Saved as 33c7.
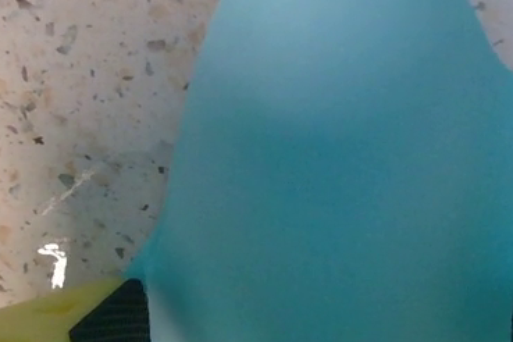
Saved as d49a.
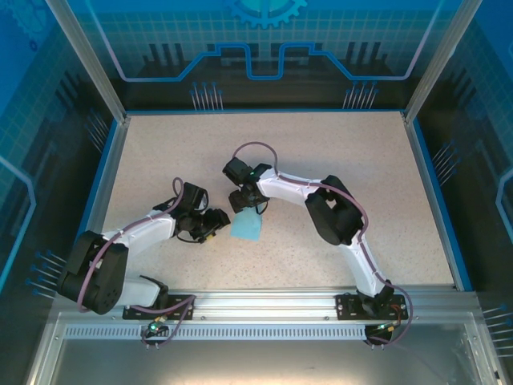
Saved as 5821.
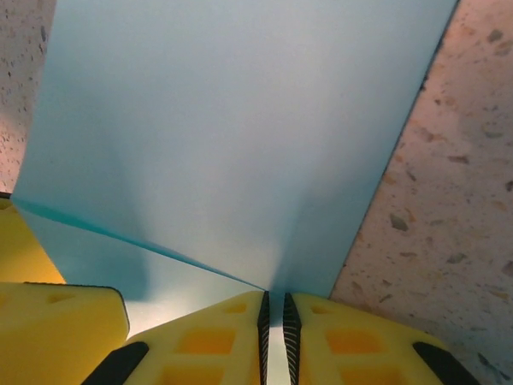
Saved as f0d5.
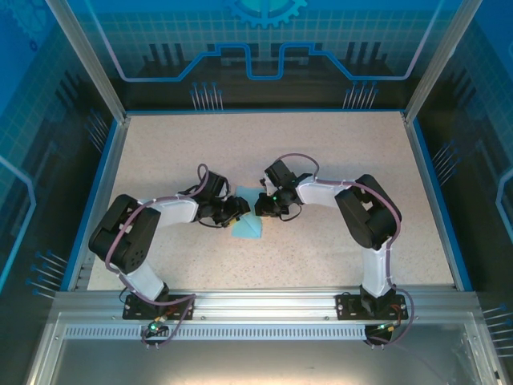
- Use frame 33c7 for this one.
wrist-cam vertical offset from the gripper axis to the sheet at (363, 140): 0.028 meters up.
